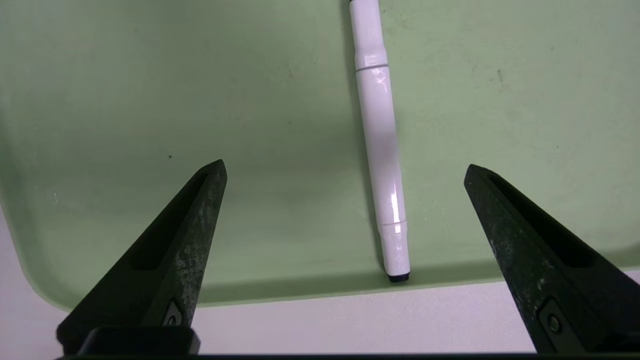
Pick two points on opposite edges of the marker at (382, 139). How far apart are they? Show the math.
True size ≈ 1.7 cm
Endpoints: (365, 142), (397, 138)
Size in the image = sqrt((397 - 365)^2 + (142 - 138)^2) = 32 px
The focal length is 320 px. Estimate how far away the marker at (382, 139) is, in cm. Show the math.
Distance from the camera = focal length * true size / size in the image = 320 * 1.7 / 32 = 17.0 cm
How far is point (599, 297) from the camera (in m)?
0.067
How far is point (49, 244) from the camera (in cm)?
18.7
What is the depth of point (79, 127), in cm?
17.3
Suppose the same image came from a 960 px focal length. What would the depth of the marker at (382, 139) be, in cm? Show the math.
Distance from the camera = focal length * true size / size in the image = 960 * 1.7 / 32 = 51.0 cm
